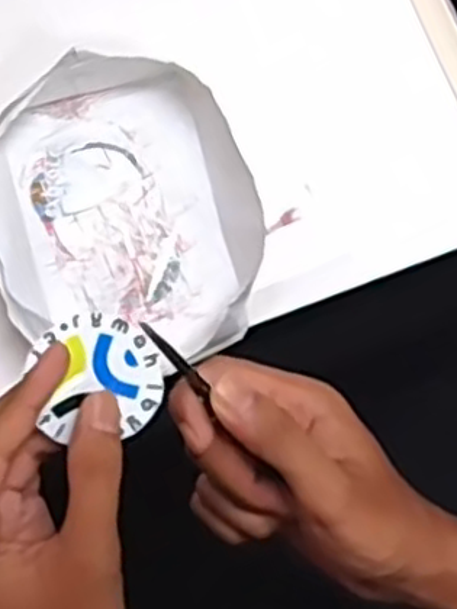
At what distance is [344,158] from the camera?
593 mm

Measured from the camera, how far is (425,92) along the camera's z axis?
23.67 inches

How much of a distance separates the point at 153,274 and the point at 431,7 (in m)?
0.259

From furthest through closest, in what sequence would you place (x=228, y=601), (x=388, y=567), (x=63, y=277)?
(x=228, y=601), (x=63, y=277), (x=388, y=567)

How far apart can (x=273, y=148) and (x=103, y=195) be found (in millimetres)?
115

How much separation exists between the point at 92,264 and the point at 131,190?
0.176 ft

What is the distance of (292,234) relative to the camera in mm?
572

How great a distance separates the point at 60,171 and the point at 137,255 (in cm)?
7.3

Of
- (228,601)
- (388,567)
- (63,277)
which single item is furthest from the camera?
(228,601)

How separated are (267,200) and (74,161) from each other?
0.411 ft

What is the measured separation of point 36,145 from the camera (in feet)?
1.830

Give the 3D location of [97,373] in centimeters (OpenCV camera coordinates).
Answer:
(-5.4, 2.8, 36.9)

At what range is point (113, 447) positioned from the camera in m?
0.361

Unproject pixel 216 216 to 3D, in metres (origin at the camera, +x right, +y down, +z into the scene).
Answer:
(-0.008, -0.055, 0.565)

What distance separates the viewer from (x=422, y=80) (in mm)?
601

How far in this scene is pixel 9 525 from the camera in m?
0.375

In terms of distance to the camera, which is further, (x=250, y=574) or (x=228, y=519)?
(x=250, y=574)

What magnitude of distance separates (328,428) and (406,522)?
0.162ft

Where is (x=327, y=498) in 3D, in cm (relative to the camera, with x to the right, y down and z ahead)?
(3.8, 7.6, 37.5)

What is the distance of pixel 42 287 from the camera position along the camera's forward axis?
546 millimetres

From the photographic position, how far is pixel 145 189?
56.5cm

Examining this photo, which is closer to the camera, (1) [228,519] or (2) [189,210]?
(1) [228,519]

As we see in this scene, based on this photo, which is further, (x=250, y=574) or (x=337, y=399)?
(x=250, y=574)
